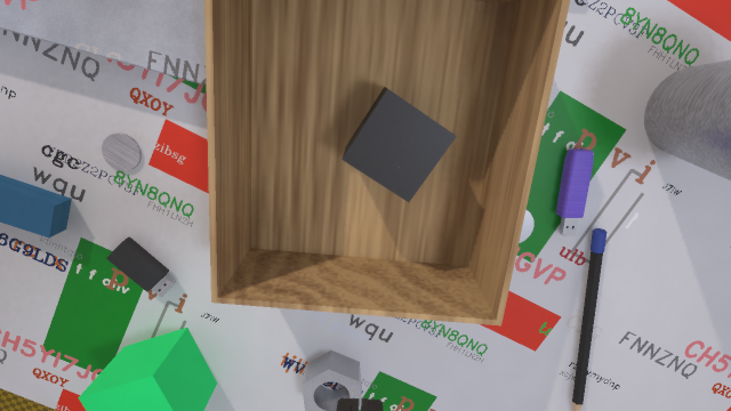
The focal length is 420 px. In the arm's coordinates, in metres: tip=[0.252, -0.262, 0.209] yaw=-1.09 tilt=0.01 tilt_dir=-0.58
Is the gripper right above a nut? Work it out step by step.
Nut: pixel (330, 371)
Where the gripper would land: (364, 224)
Offset right in the image: about -0.019 m
Offset up in the image: about -0.097 m
Image right, in the arm's axes = (cos(yaw), sin(yaw)) = (cos(-1.09), sin(-1.09)) = (0.462, -0.887)
Image up, in the arm's axes = (-sin(yaw), cos(yaw)) = (0.887, 0.462)
Move = offset right * image right + offset up * image up = -0.019 * (0.462, -0.887) + (-0.097) * (0.887, 0.462) = (-0.095, -0.028) m
Goal = tip + move = (0.252, -0.262) + (-0.095, -0.028) = (0.157, -0.290) m
Length of the move = sqrt((-0.095)^2 + (-0.028)^2) = 0.099 m
Lined up (within 0.02 m)? 0.099 >= 0.02, so no
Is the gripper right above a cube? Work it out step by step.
Cube: pixel (396, 145)
Where the gripper would land: (364, 224)
Offset right in the image: about 0.015 m
Offset up in the image: about 0.057 m
Image right, in the arm's axes = (cos(yaw), sin(yaw)) = (cos(-1.09), sin(-1.09)) = (0.462, -0.887)
Image up, in the arm's axes = (-sin(yaw), cos(yaw)) = (0.887, 0.462)
Move = offset right * image right + offset up * image up = 0.015 * (0.462, -0.887) + 0.057 * (0.887, 0.462) = (0.057, 0.013) m
Goal = tip + move = (0.252, -0.262) + (0.057, 0.013) = (0.309, -0.249) m
Length of the move = sqrt(0.057^2 + 0.013^2) = 0.058 m
Lined up (within 0.02 m)? 0.058 >= 0.02, so no
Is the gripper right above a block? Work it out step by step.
Block: pixel (153, 377)
Where the gripper would land: (364, 224)
Offset right in the image: about -0.119 m
Offset up in the image: about -0.082 m
Image right, in the arm's axes = (cos(yaw), sin(yaw)) = (cos(-1.09), sin(-1.09)) = (0.462, -0.887)
Image up, in the arm's axes = (-sin(yaw), cos(yaw)) = (0.887, 0.462)
Move = offset right * image right + offset up * image up = -0.119 * (0.462, -0.887) + (-0.082) * (0.887, 0.462) = (-0.128, 0.068) m
Goal = tip + move = (0.252, -0.262) + (-0.128, 0.068) = (0.124, -0.194) m
Length of the move = sqrt((-0.128)^2 + 0.068^2) = 0.145 m
Lined up (within 0.02 m)? 0.145 >= 0.02, so no
